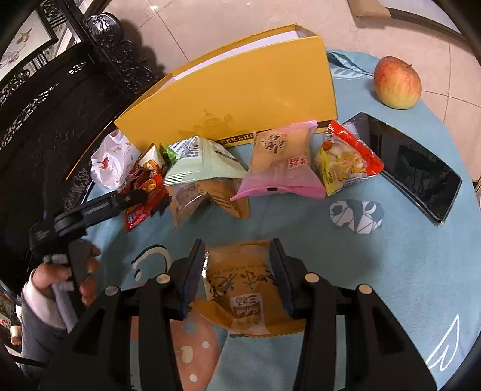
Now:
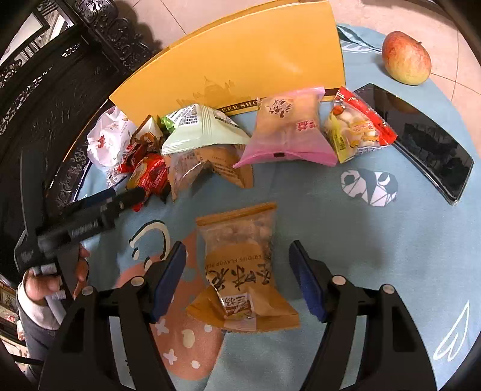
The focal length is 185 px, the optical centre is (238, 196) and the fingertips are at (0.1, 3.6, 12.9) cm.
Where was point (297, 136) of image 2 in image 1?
[288, 172]
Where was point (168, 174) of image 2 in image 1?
[170, 202]
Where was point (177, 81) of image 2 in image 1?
[179, 112]
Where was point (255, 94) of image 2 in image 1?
[252, 127]
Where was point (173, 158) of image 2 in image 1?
[175, 188]
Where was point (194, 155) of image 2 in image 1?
[195, 187]
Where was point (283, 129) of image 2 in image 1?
[277, 165]
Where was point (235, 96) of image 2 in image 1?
[233, 130]
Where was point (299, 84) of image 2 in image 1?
[293, 118]
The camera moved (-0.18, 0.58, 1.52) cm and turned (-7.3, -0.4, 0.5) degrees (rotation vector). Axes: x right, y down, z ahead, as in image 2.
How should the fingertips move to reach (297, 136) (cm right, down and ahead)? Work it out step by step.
In image 1: (288, 172)
Lens distortion: too large to triangulate
Estimated depth ~ 12.8 cm
Right of the camera ~ 4.4 cm
Down from the camera ~ -4.5 cm
From the fingertips = (right, down, depth) - fingertips = (4.4, -4.5, 12.8) - (0.1, 3.6, 12.9) = (4.3, -8.1, -0.1) cm
Is that point where the fingertips would close? no
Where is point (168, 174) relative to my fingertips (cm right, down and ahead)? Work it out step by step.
In image 1: (170, 202)
Lens distortion: small
Without the rotation = (170, 202) rotated by (7.3, 0.4, -0.5) degrees = (171, 179)
Shift in y = 179 - 174 = 5 px, too small to triangulate
Estimated depth ~ 17.6 cm
Right of the camera ~ -7.0 cm
Down from the camera ~ -2.2 cm
From the fingertips = (right, down, depth) - fingertips = (-7.0, -2.2, 17.6) - (0.1, 3.6, 12.9) = (-7.1, -5.8, 4.7) cm
Is that point where the fingertips would close? no
